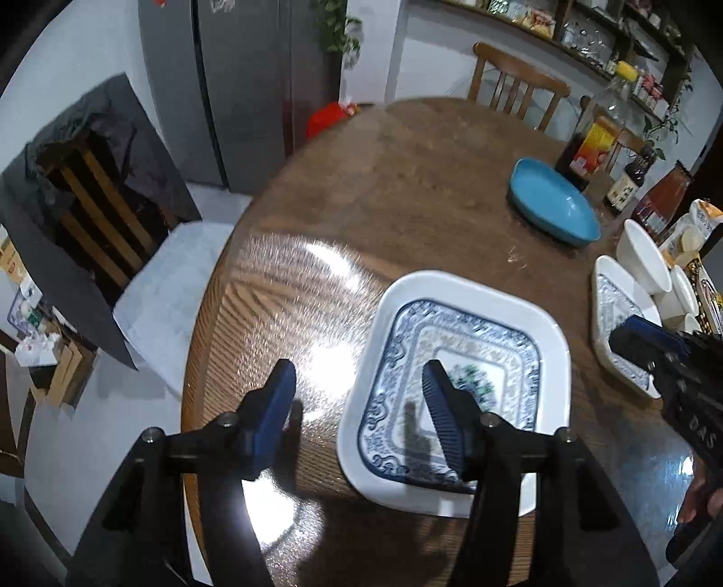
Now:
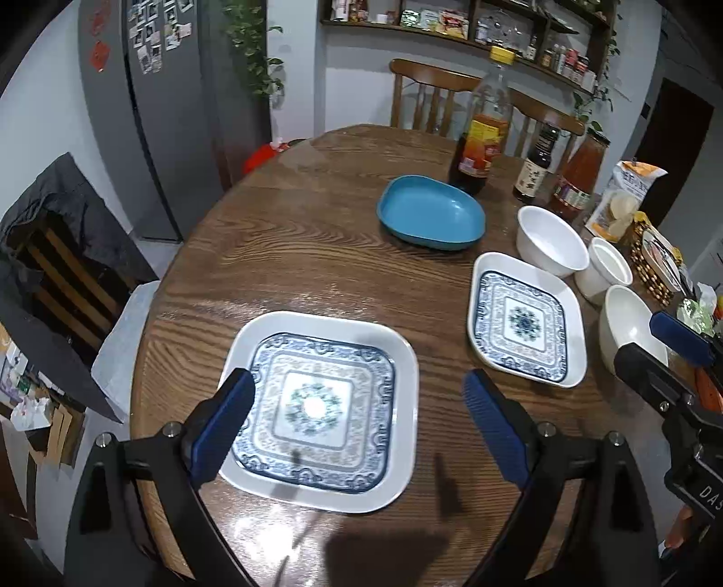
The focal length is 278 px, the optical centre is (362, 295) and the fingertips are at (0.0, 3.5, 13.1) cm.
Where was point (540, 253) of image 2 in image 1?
[641, 268]
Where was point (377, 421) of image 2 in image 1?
[525, 414]
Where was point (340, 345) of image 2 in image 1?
[491, 323]
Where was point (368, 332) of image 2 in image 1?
[522, 312]
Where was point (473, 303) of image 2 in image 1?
[596, 302]
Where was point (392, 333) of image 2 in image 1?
[545, 319]
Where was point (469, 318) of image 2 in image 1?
[593, 317]
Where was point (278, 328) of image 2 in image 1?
[425, 293]
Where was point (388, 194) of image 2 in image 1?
[517, 172]
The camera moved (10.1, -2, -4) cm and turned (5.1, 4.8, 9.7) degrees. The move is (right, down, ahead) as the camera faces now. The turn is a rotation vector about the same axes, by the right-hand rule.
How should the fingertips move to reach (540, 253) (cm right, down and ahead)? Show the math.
Match in image 1: (641, 268)
Lens distortion: too large to triangulate
Depth by eye: about 27.0 cm
Right of the camera: about 20.5 cm
Down from the camera: about -4.8 cm
Offset = (right, down, depth) - fingertips = (20.5, -4.8, 27.0) - (0.0, 3.5, 13.1) = (20.5, -8.3, 13.9) cm
Is that point where the fingertips would close? no
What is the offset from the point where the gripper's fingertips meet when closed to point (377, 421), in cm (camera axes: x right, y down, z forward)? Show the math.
Match in image 1: (525, 414)
Lens distortion: too large to triangulate
Depth by eye: about 19.5 cm
Right of the camera: about 1.1 cm
Down from the camera: about 9.6 cm
Offset = (right, down, depth) - fingertips = (1.1, 9.6, 19.5) - (0.0, 3.5, 13.1) = (1.1, 6.1, 6.4) cm
Is that point where the fingertips would close? no
